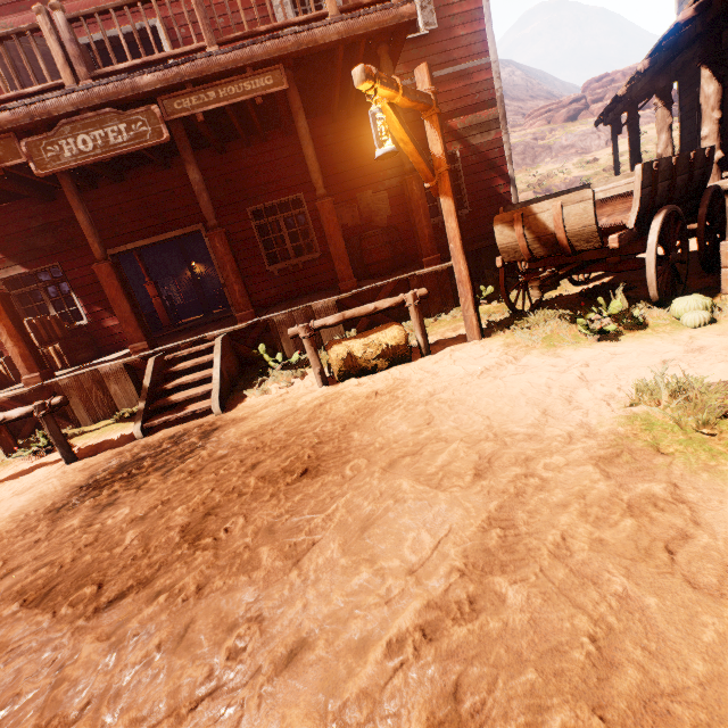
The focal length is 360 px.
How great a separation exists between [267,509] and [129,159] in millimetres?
8717

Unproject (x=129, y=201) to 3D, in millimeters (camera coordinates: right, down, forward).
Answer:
(-5495, -3792, 8516)

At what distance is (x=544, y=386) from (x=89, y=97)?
23.6 ft

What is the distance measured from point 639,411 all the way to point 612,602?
1.60 meters

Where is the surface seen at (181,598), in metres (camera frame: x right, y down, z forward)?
(-1.05, 1.35, 2.09)

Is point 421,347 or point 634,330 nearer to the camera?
point 634,330

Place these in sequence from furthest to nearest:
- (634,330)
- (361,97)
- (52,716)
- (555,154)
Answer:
1. (555,154)
2. (361,97)
3. (634,330)
4. (52,716)

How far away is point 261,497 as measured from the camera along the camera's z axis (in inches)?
114

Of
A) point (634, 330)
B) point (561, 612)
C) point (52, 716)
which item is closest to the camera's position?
point (561, 612)

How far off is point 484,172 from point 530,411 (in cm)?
837

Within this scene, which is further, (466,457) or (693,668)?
(466,457)

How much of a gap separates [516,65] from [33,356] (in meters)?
94.4

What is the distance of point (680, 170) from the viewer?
4371 mm

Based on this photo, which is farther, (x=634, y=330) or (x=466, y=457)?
(x=634, y=330)

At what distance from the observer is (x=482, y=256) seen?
990 centimetres

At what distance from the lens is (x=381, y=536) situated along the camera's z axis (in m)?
2.14

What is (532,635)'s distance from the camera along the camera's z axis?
4.68 ft

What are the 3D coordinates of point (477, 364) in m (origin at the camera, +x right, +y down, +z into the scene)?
(1.34, 0.01, 4.32)

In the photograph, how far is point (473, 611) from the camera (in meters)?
1.58

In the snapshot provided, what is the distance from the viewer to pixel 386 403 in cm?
397

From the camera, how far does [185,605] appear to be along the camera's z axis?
2055 millimetres

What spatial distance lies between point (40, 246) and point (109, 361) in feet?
13.7

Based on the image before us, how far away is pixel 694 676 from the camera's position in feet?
3.85
